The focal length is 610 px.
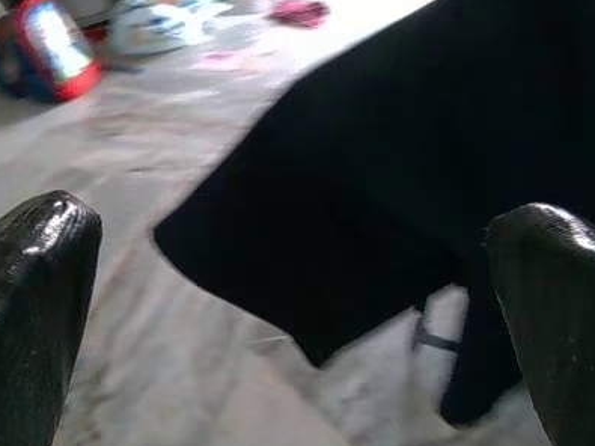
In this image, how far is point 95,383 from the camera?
38.00 inches

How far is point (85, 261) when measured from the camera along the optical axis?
0.089 metres

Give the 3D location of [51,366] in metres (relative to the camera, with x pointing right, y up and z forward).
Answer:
(-0.033, -0.019, 0.079)

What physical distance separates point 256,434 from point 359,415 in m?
0.161

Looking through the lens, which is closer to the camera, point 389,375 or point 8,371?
point 8,371

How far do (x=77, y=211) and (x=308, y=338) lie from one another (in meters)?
0.295

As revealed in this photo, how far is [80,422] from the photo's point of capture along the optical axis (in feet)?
2.999

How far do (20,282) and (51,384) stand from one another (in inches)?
0.75

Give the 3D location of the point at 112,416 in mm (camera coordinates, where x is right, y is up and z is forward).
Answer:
(-286, -300, 925)

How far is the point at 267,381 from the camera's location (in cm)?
98.9

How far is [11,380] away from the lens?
0.065 metres

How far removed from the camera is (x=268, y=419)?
939 millimetres

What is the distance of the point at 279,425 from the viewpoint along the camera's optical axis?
36.76 inches

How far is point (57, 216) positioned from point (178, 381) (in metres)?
0.945

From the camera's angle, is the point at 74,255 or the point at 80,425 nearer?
the point at 74,255

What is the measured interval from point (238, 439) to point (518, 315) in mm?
883

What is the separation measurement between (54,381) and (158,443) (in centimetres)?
88.9

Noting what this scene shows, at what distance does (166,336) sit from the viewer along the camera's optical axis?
104.5 cm

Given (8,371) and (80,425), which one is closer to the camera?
(8,371)

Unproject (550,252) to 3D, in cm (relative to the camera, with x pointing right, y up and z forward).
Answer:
(3.4, -0.4, 8.5)

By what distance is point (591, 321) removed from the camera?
77 mm
